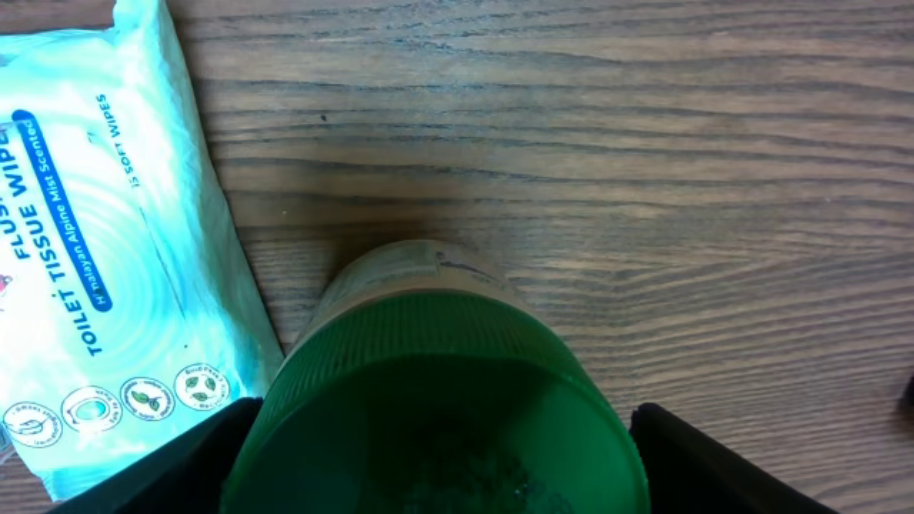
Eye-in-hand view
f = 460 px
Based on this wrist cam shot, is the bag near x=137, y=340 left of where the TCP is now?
yes
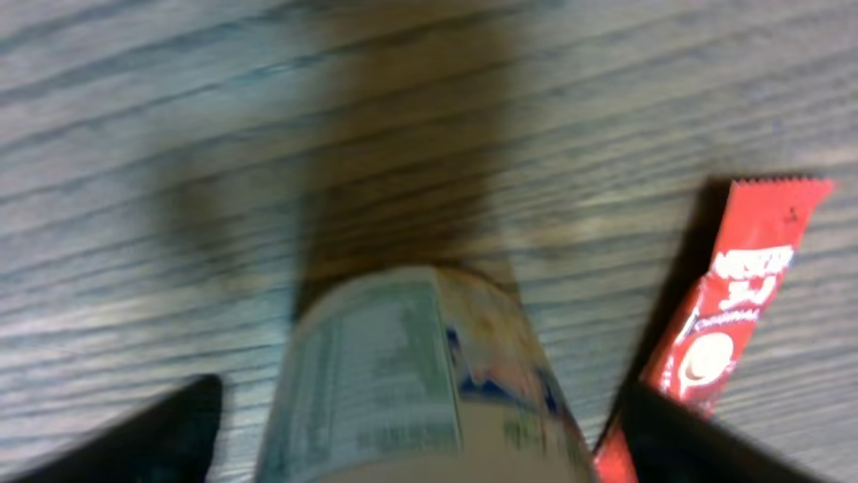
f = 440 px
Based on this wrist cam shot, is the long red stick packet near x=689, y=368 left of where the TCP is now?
no
